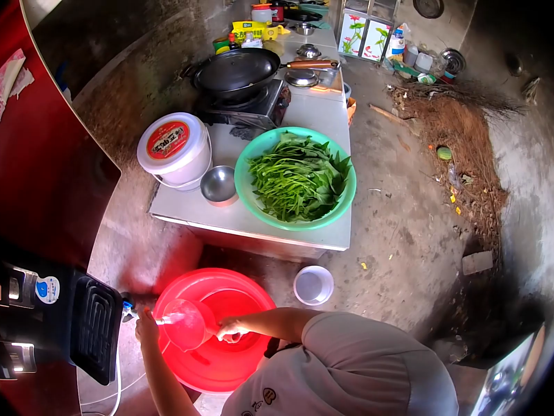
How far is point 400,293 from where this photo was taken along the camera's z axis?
4.121 feet

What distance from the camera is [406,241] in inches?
54.64

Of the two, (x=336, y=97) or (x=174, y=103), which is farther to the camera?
(x=336, y=97)

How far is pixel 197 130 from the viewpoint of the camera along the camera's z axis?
57.5 centimetres

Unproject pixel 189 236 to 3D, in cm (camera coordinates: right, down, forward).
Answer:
(-50.5, 16.8, 115.0)

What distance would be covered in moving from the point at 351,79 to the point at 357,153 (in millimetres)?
1260

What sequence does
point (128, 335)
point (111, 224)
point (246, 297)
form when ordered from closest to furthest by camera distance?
point (111, 224) → point (128, 335) → point (246, 297)

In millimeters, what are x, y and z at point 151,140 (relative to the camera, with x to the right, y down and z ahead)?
(-403, -218, 575)

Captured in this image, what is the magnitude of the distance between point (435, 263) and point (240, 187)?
1.652 m

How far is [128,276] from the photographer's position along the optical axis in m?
0.612

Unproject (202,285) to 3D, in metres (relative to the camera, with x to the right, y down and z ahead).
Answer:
(-0.349, 0.368, 0.911)

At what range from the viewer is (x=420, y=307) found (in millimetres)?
1196

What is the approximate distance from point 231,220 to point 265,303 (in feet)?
1.199

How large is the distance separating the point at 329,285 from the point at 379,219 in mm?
672

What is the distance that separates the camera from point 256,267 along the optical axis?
1.349 metres

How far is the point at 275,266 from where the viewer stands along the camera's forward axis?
137.7cm

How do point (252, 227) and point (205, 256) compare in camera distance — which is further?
point (205, 256)

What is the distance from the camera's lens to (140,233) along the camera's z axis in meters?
0.672

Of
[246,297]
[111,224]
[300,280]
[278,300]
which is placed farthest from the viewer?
[300,280]

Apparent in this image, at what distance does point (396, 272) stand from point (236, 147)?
1.358 metres

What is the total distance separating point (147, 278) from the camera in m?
0.736

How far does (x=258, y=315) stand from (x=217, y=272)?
0.496m

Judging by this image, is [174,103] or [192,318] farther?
[174,103]
